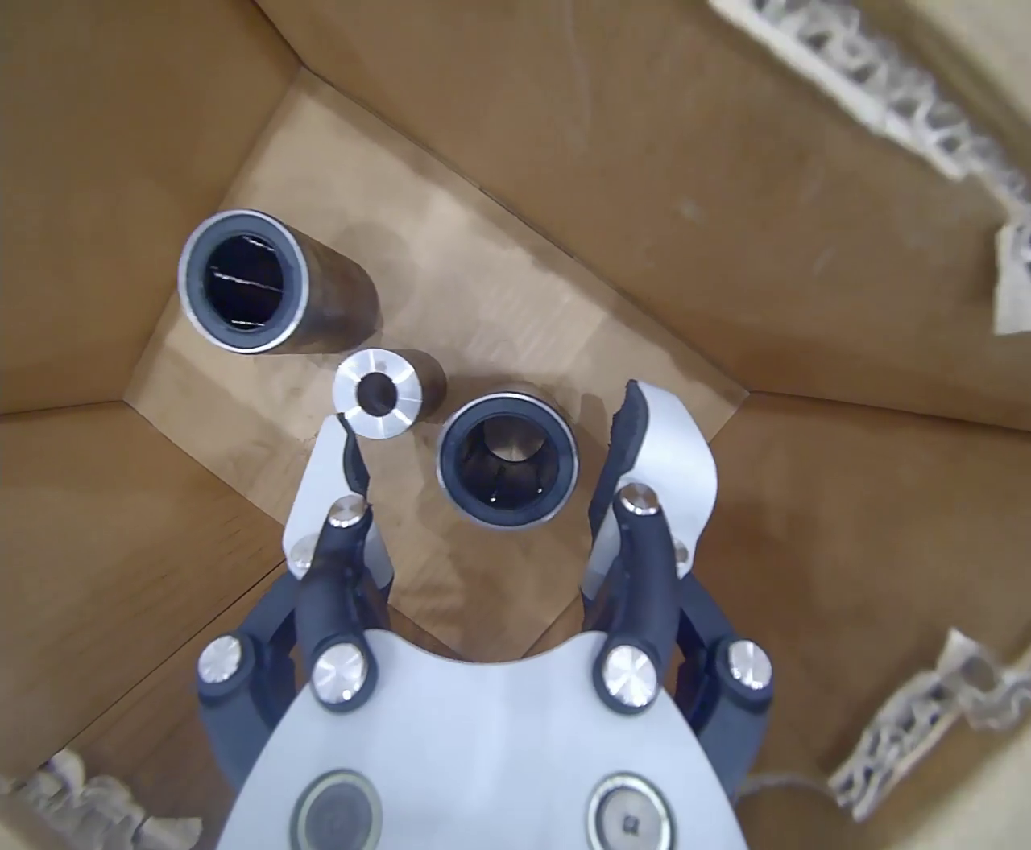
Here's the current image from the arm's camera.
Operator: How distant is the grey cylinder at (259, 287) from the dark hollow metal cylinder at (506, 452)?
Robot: 13.6 cm
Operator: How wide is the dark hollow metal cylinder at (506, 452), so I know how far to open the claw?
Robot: 5.1 cm
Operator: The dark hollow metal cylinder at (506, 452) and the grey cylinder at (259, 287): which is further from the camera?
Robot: The dark hollow metal cylinder
